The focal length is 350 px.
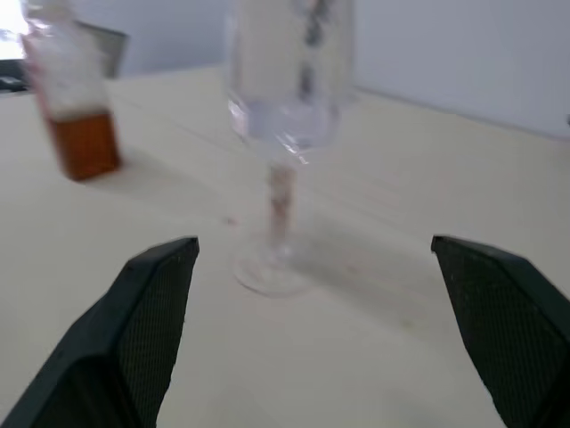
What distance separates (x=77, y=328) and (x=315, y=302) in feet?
0.571

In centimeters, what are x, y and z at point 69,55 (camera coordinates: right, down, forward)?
(-17.7, -13.2, 28.6)

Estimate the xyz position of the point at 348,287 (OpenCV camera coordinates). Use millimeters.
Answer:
(44, 48, 231)

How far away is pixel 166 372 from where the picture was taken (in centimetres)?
7.6

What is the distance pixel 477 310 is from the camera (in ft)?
0.261

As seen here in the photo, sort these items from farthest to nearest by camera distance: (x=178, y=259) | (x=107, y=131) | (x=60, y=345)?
(x=107, y=131) → (x=178, y=259) → (x=60, y=345)

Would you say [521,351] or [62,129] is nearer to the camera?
[521,351]

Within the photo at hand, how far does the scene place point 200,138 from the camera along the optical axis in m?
0.439

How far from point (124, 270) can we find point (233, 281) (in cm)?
16.5

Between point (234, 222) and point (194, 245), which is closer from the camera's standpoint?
point (194, 245)

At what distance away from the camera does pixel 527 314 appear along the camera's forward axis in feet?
0.211

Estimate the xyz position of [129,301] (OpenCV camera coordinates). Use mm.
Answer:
(-28, 16, 63)

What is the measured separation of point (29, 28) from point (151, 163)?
0.153 m

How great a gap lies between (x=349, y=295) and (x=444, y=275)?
0.437ft

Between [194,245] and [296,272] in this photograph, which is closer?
[194,245]

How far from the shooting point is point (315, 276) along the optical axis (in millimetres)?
240

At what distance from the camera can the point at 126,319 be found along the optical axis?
60 mm

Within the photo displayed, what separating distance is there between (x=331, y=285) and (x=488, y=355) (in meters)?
0.159

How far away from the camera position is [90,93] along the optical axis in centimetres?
30.9

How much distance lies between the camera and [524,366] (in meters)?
0.065

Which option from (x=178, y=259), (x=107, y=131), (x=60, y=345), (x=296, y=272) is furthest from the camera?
(x=107, y=131)

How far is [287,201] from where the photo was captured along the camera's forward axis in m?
0.218
